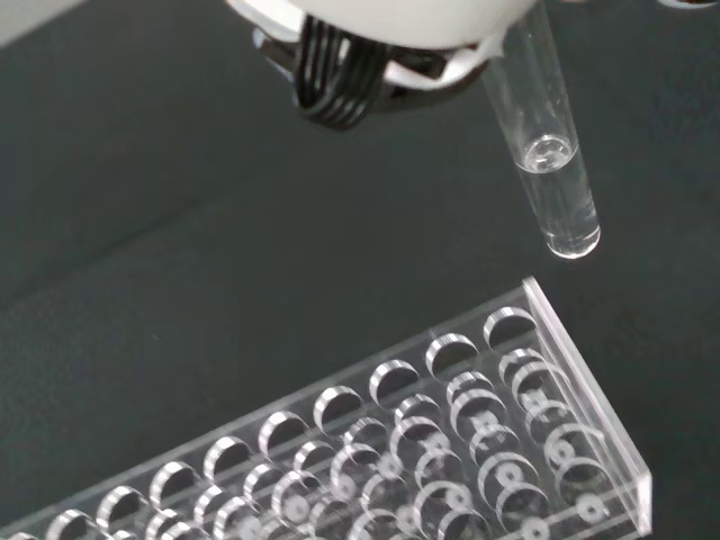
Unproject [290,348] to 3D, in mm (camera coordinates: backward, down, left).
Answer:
(-370, 42, 39)

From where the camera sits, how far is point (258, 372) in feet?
1.207

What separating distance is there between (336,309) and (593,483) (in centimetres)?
15.6

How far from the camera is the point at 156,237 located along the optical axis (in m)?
0.450

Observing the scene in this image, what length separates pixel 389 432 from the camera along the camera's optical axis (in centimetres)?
32.3

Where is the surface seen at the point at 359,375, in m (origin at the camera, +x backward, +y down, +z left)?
(-0.346, 0.053, 0.002)

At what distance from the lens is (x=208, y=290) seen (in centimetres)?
41.1

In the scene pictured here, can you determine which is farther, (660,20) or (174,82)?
(174,82)

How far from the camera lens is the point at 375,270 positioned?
0.379m

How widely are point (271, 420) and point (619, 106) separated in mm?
254

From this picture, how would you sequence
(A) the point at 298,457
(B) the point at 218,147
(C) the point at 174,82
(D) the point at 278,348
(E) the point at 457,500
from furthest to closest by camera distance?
(C) the point at 174,82
(B) the point at 218,147
(D) the point at 278,348
(A) the point at 298,457
(E) the point at 457,500

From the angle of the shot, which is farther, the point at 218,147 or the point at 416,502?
the point at 218,147

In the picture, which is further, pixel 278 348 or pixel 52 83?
pixel 52 83

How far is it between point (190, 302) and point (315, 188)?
0.337 ft

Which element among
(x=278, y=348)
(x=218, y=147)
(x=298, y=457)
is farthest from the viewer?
(x=218, y=147)

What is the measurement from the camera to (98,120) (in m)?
0.542

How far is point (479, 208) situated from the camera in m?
0.378

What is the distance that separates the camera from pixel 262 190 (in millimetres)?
441

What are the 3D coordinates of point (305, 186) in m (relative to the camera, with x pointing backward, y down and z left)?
(-0.432, -0.054, 0.036)

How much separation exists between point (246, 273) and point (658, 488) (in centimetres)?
24.4

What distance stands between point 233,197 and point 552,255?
0.689 feet

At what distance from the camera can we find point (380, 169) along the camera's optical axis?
1.372ft

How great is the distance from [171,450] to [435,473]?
14.2 cm
